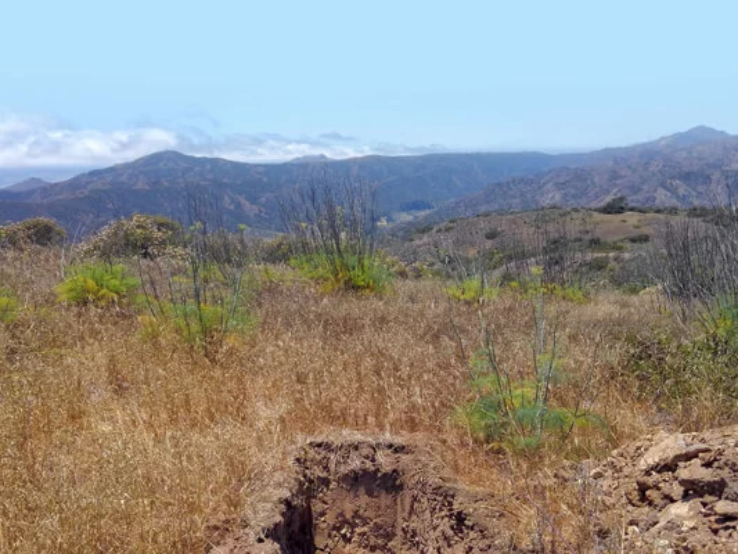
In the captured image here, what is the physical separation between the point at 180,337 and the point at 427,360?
6.08ft

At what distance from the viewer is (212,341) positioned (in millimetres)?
4589

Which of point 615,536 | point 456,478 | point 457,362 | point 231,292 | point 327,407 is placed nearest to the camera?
point 615,536

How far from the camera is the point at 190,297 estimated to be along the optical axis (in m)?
5.71

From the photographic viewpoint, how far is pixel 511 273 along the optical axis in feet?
29.8

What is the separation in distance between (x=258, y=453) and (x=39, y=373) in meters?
1.67

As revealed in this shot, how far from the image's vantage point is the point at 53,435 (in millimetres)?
3054

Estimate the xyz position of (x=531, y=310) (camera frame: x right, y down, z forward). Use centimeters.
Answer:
(165, 35, 620)

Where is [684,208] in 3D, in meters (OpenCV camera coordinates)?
(3.49, -0.76, 6.72)

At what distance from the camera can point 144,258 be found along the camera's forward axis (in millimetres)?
10671

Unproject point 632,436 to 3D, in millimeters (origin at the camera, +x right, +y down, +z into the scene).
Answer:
(1414, 860, 3267)

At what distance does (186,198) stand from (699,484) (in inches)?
216

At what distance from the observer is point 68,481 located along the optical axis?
2509 mm

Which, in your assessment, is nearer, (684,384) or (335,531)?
(335,531)

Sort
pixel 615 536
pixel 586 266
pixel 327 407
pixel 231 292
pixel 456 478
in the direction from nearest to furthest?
pixel 615 536 < pixel 456 478 < pixel 327 407 < pixel 231 292 < pixel 586 266

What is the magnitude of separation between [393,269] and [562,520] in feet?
21.4

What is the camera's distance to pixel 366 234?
8063 mm

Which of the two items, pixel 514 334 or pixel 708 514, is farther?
pixel 514 334

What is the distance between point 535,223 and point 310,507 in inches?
247

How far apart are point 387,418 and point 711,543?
67.2 inches

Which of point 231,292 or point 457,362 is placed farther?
point 231,292

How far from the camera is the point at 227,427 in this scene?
3.12m

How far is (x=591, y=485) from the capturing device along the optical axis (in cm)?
272
